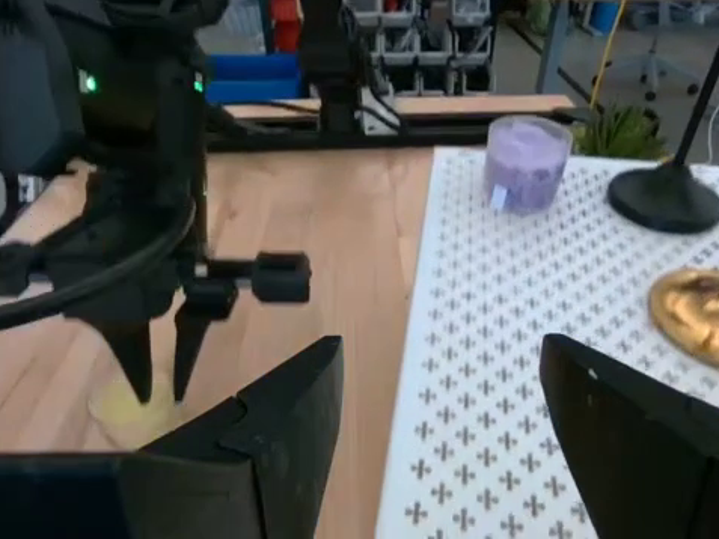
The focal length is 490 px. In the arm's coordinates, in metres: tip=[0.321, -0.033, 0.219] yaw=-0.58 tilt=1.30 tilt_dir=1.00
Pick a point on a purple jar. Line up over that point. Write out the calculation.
Purple jar: at (531, 145)
Spot straight below the gripper: (428, 534)
Gap right in the picture ≈ 0.071 m
Gap up in the picture ≈ 0.207 m
Picture right, in the arm's axes = (cos(yaw), sin(yaw)) = (cos(-0.58), sin(-0.58)) = (0.836, -0.548)
Picture up, in the arm's axes = (-sin(yaw), cos(yaw)) = (0.548, 0.836)
Move = gap right * picture right + gap up * picture up = 0.071 * (0.836, -0.548) + 0.207 * (0.548, 0.836) = (0.173, 0.134) m
Goal = tip + move = (0.321, -0.033) + (0.173, 0.134) = (0.494, 0.101) m
Distance to move = sqrt(0.173^2 + 0.134^2) = 0.219 m
Lined up before the move (within 0.02 m)? 0.219 >= 0.02, so no
